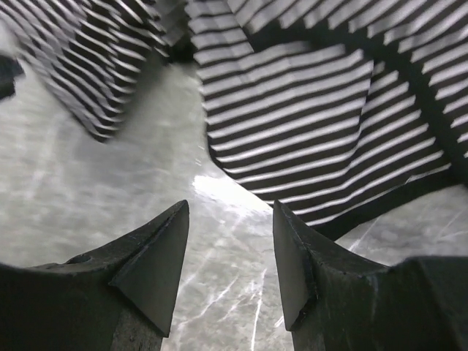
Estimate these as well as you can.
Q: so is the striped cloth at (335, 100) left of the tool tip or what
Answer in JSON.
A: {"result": false}
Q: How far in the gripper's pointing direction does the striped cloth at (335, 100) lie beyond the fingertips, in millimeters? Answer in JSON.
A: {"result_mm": 73}
